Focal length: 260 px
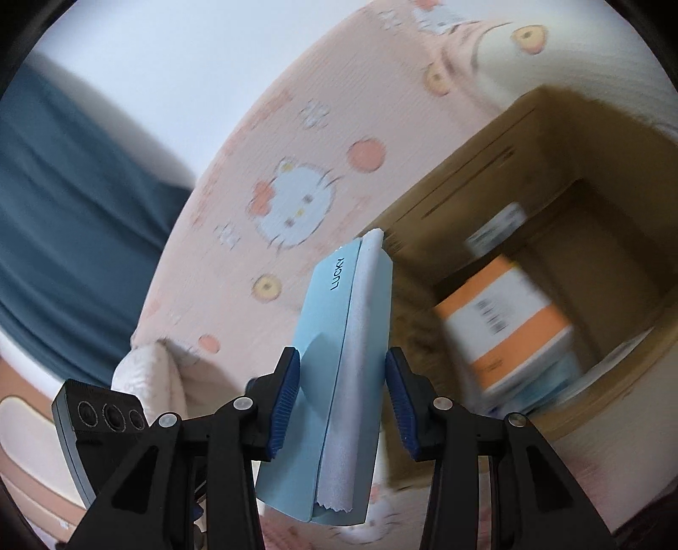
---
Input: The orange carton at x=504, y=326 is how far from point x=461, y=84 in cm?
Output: around 37.6 cm
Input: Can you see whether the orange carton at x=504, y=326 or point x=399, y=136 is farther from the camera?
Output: point x=399, y=136
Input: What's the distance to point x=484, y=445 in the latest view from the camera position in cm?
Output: around 6.2 cm
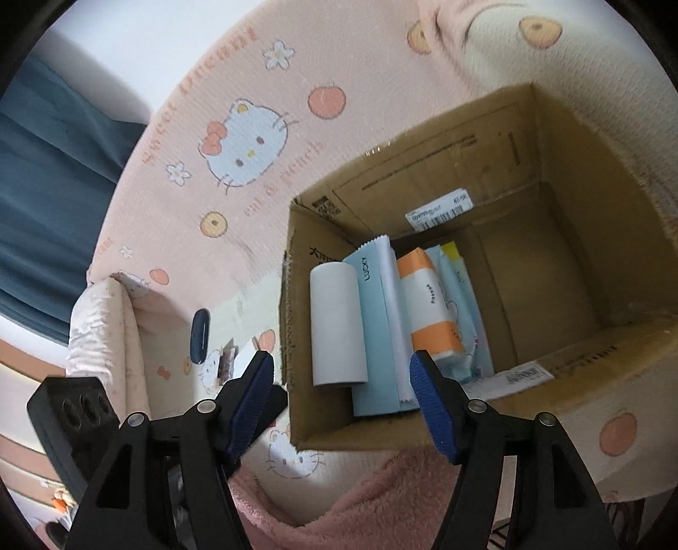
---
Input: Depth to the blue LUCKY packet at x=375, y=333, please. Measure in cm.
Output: around 21.8 cm
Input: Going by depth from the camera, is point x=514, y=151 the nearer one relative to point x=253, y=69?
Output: yes
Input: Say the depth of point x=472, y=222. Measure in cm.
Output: around 32.5 cm
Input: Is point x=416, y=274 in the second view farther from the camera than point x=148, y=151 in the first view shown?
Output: no
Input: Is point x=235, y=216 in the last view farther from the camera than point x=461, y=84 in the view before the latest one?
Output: yes
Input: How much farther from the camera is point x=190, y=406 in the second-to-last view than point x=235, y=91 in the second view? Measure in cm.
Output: 38.0 cm
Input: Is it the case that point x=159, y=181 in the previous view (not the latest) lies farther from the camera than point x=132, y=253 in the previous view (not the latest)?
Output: no
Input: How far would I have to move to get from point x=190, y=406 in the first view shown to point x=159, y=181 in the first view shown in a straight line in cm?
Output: around 71.5 cm
